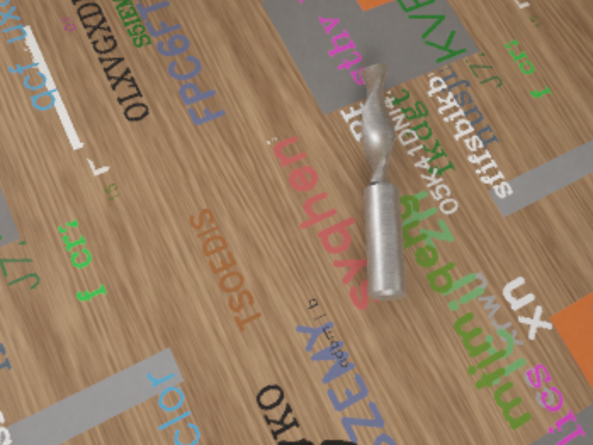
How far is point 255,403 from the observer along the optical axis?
222 millimetres

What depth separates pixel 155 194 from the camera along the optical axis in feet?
0.778

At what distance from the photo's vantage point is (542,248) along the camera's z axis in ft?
0.826

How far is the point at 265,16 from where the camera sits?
0.264m

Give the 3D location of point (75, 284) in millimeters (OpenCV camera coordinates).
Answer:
(-70, 19, 225)

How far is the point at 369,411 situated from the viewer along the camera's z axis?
22.7 cm

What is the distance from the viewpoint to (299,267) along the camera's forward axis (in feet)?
0.777

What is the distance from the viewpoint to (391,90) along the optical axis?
26.2cm

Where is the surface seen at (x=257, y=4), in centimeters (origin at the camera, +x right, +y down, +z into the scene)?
(-1.5, -8.5, 26.5)

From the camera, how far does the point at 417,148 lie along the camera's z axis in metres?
0.257

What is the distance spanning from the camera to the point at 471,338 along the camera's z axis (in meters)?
0.238
